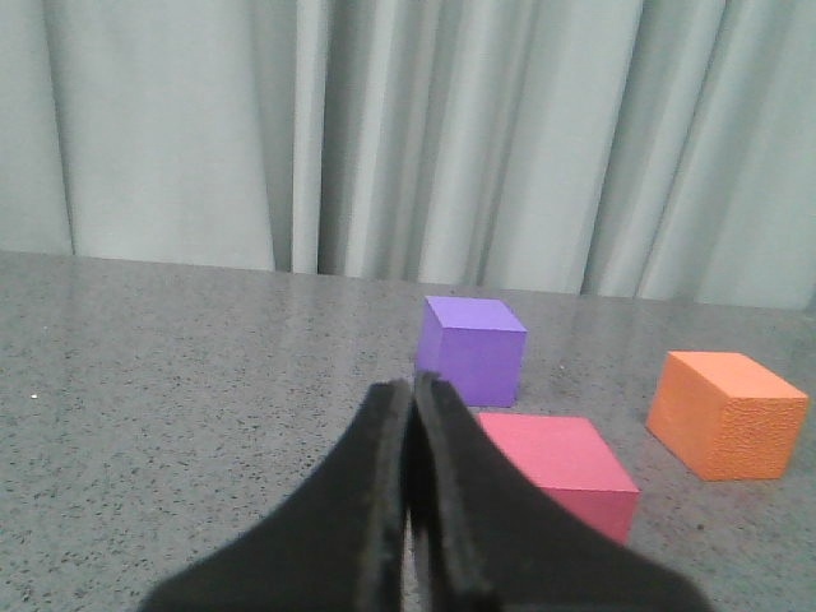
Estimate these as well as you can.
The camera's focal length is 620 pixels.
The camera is 22 cm above the work surface.
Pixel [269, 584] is 17 cm above the work surface.
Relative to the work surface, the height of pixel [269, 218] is 5 cm.
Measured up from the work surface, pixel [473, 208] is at 9 cm.
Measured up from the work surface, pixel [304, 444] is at 0 cm.
